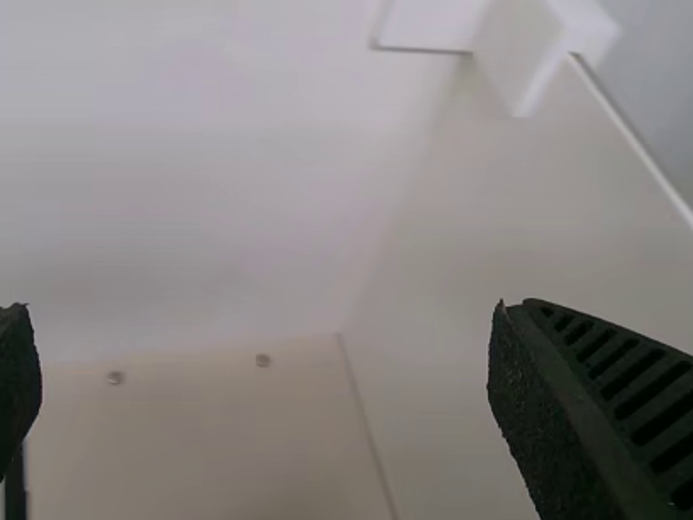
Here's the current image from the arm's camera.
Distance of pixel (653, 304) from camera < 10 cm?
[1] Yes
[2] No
[2]
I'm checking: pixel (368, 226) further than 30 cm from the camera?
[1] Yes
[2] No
[1]
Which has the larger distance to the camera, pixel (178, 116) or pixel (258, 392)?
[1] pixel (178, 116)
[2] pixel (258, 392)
[2]
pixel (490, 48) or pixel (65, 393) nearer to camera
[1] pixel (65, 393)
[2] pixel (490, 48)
[2]
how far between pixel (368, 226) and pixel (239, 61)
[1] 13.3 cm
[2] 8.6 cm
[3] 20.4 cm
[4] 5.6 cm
[3]
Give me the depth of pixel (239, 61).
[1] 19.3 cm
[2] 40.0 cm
[2]
